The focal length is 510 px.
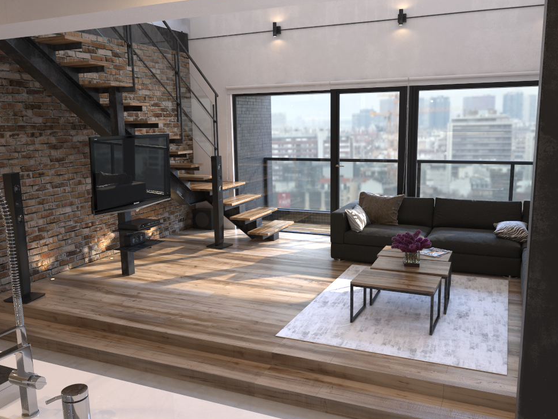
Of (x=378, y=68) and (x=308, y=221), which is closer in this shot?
(x=378, y=68)

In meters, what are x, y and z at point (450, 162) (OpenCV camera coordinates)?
(2.20, -0.61, 6.51)

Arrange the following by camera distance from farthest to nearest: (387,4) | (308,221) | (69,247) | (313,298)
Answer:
1. (308,221)
2. (387,4)
3. (69,247)
4. (313,298)

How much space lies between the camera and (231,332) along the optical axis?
3996 mm

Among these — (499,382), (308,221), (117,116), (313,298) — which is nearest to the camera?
(499,382)

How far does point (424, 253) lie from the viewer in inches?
190

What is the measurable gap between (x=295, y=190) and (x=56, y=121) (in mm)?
3333

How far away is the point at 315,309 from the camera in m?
4.45

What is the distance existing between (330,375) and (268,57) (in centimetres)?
499

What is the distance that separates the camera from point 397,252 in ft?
16.2

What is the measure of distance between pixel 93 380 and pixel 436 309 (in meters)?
3.26

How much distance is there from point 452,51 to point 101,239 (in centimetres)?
487

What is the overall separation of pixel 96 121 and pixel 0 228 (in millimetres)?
1419

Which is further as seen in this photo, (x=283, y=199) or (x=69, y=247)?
(x=283, y=199)

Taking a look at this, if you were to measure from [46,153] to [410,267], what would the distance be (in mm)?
3928

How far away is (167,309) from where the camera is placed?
452 centimetres

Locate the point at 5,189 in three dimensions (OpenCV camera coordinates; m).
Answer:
(-2.50, -0.19, 4.65)

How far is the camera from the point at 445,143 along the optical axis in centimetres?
649

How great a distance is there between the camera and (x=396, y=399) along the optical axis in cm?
318

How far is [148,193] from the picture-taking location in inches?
219

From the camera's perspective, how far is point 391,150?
679cm

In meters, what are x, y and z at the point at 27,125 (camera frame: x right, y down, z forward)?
(-2.57, -0.85, 5.22)

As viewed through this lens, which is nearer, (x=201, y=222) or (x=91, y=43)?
(x=91, y=43)
